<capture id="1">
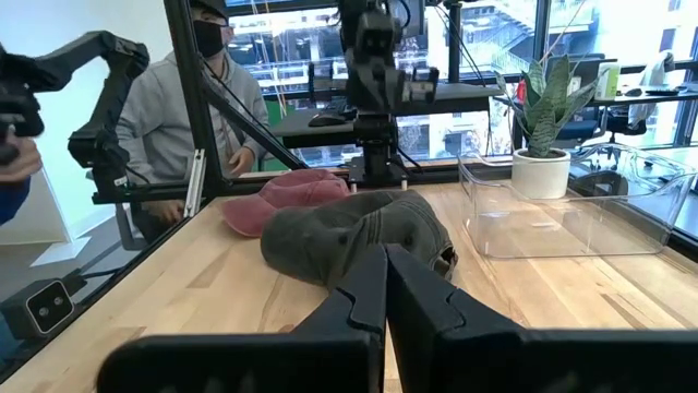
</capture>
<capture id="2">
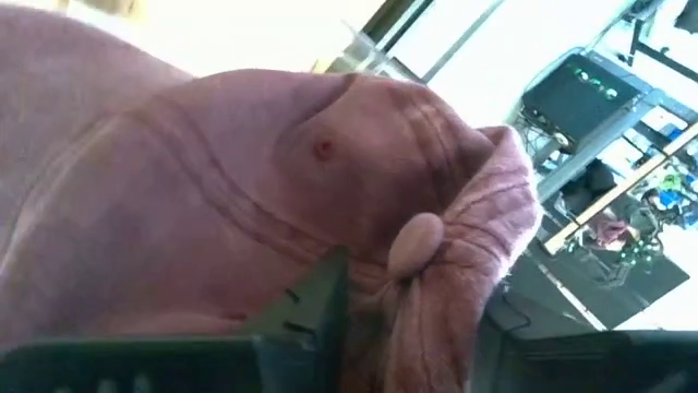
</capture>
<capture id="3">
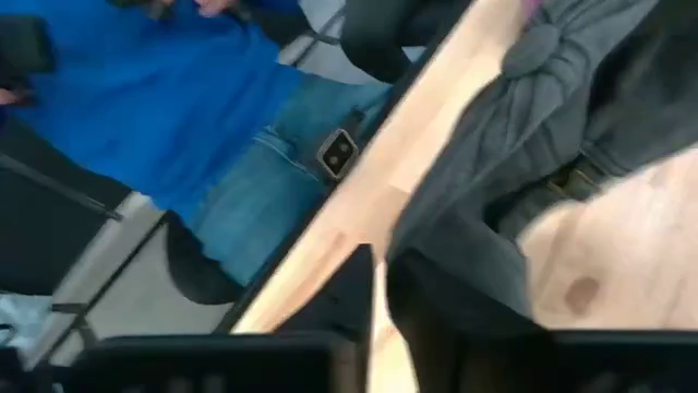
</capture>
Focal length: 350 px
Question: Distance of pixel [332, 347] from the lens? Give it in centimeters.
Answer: 3 cm.

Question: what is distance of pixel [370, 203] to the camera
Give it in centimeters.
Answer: 38 cm.

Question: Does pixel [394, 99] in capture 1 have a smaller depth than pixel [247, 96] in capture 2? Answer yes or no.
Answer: No.

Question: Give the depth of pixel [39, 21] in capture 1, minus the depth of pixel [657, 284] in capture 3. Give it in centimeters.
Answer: 188 cm.

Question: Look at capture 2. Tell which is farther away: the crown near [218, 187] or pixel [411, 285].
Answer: The crown near [218, 187].

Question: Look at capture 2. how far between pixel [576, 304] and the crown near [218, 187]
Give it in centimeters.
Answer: 225 cm.

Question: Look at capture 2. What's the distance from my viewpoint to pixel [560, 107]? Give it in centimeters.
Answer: 174 cm.

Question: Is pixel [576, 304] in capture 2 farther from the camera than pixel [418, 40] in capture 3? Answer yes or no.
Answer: Yes.

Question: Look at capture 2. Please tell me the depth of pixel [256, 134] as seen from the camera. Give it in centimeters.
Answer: 11 cm.

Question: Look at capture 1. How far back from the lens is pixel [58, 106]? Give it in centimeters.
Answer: 241 cm.

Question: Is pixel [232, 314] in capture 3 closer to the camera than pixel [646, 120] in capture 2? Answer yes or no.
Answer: Yes.

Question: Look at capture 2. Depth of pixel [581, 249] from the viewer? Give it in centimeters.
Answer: 185 cm.

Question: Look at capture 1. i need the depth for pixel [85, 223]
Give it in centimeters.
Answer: 274 cm.

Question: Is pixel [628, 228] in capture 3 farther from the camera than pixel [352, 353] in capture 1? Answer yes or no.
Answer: Yes.

